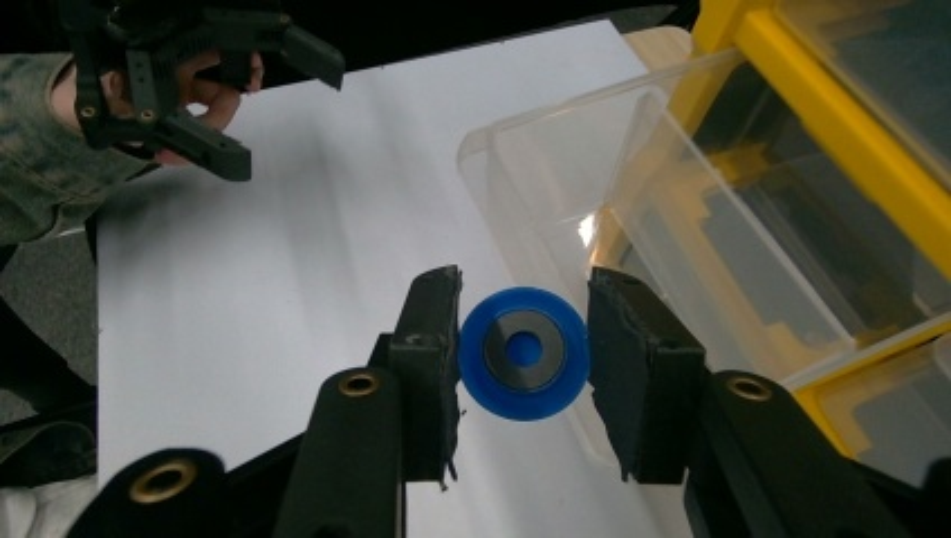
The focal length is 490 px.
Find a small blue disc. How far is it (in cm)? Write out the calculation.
Location: (523, 335)
Edges: (523, 288), (523, 420)
Span in pixels = 420 - 288 = 132 px
Actual span ~ 2.4 cm
Depth = focal length * actual span / span in pixels = 490 * 2.4 / 132 = 8.9 cm
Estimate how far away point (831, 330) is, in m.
0.144
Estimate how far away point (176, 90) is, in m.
0.252
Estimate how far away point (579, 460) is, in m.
0.306
